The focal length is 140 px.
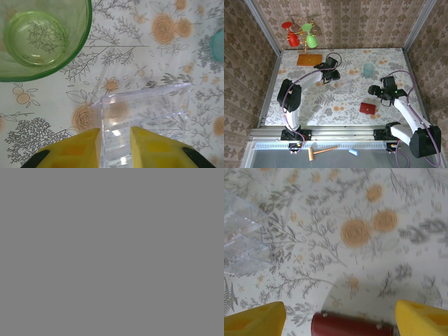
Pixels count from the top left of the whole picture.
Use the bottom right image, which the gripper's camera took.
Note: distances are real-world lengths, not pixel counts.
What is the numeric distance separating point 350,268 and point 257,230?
191 mm

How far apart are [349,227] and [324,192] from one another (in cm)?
6.6

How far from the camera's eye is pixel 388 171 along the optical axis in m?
0.17

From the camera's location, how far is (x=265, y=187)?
26.0 centimetres

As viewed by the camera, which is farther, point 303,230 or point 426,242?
point 303,230

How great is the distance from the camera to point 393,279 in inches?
6.78

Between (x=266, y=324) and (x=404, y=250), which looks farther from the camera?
(x=404, y=250)

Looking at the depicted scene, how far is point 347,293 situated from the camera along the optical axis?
0.644ft

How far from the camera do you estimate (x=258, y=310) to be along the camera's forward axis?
0.08 meters

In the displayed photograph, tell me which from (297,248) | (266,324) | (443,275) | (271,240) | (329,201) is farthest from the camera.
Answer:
(271,240)

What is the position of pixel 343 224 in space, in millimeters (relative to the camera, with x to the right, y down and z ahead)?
(10, -38, 199)

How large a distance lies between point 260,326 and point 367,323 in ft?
0.47

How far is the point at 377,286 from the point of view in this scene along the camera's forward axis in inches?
7.08

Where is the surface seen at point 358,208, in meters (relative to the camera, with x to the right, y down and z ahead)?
(0.029, -0.058, 0.191)

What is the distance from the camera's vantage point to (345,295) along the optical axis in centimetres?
19.8

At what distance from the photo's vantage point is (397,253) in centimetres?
17.1

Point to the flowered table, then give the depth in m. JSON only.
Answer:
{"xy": [411, 257], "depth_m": 0.165}

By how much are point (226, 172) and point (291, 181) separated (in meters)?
0.18

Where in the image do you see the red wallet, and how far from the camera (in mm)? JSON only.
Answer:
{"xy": [352, 331], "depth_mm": 170}
